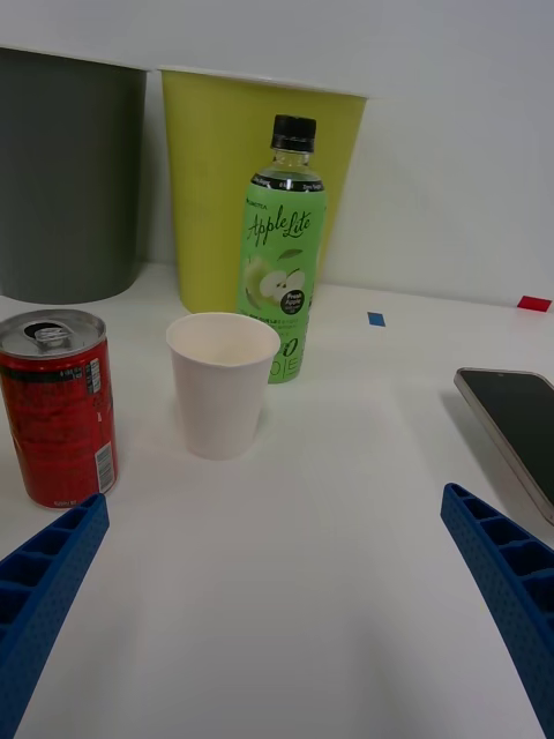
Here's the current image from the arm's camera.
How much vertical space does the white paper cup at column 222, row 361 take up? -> roughly 8.2 centimetres
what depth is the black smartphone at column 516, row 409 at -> roughly 33.5 centimetres
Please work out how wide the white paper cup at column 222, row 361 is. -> roughly 5.7 centimetres
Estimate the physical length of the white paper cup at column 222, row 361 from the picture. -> roughly 9.9 centimetres
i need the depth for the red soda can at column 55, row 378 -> roughly 20.9 centimetres
